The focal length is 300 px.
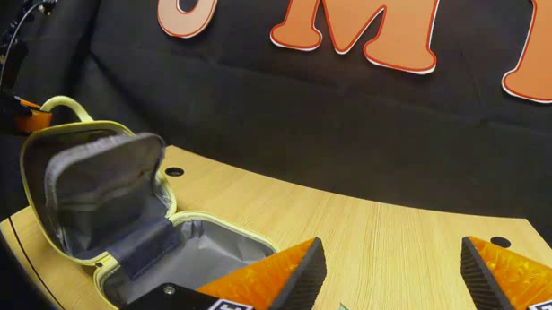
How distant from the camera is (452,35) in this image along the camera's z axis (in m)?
0.434

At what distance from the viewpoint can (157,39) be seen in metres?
0.729

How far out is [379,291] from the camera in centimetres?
41.2

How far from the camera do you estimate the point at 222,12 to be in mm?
614

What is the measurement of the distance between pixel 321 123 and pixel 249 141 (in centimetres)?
20.7

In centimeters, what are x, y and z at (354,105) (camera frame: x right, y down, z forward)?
(16.5, -11.9, 58.6)

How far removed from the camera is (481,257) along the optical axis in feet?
0.336

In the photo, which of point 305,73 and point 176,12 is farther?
point 176,12

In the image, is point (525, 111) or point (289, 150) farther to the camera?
point (289, 150)

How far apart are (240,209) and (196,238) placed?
160 mm

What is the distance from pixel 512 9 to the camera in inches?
13.92

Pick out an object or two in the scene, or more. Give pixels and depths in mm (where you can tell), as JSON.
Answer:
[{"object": "tabletop", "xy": [396, 251], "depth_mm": 508}, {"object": "suitcase", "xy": [118, 214]}]

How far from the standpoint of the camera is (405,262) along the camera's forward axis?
0.476 m

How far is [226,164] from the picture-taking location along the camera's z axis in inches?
32.38

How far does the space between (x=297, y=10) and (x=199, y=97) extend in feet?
1.172

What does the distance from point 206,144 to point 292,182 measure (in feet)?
0.876

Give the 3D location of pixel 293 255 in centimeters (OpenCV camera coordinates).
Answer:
(0.5, 5.8, 14.1)

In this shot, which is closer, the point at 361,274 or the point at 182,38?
the point at 361,274
